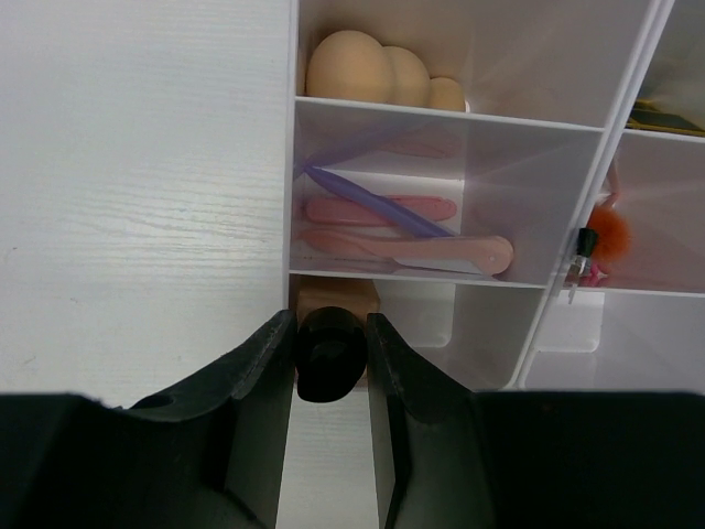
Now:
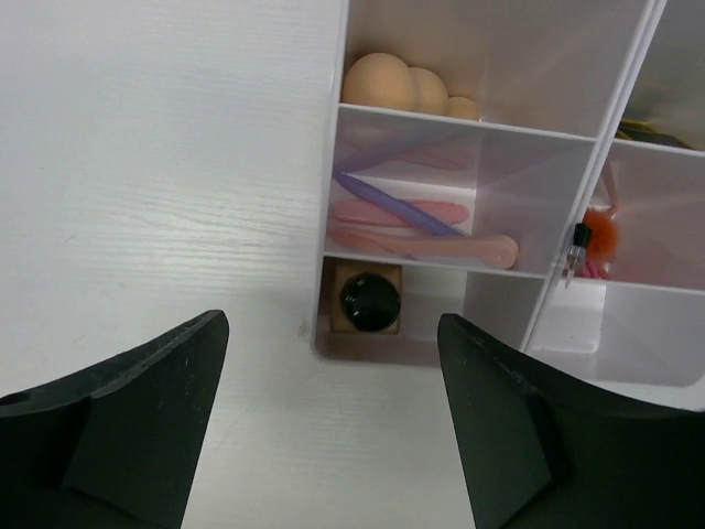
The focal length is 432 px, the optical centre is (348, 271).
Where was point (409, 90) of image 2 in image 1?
[383, 74]
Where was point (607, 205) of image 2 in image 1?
[607, 192]
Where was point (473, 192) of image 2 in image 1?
[461, 183]
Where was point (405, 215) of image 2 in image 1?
[387, 212]
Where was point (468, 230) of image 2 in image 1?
[457, 228]
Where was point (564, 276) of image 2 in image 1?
[566, 286]
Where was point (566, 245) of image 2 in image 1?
[569, 251]
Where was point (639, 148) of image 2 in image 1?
[653, 137]
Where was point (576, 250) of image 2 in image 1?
[581, 261]
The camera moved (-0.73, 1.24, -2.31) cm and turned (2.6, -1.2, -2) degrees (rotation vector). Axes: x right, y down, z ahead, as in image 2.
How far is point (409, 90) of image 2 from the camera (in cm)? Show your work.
Same point in image 1: (383, 74)
Lens distortion: small
Corrected for the turn = (383, 74) rotated by (-2.6, 1.2, 2) degrees = (398, 98)
Disparity in x = 398 − 409 = -11 px
Pixels from centre = 398 − 348 = 50 px
Depth = (focal length × move right − pixels from centre × move ahead) / disparity = (432 × (-0.73) − 50 × (-2.31)) / (-11) = (-315.36 − (-115.5)) / (-11) = -199.86 / (-11) = 18.2 cm
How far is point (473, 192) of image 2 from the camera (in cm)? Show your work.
Same point in image 1: (461, 183)
Lens distortion: small
Corrected for the turn = (461, 183) rotated by (-2.6, 1.2, 2) degrees = (472, 207)
Disparity in y = 207 − 192 = 15 px
Pixels from centre = 207 − 271 = -64 px
Depth = (focal length × move down − pixels from centre × move ahead) / disparity = (432 × 1.24 − (-64) × (-2.31)) / 15 = (535.68 − 147.84) / 15 = 387.84 / 15 = 25.9 cm
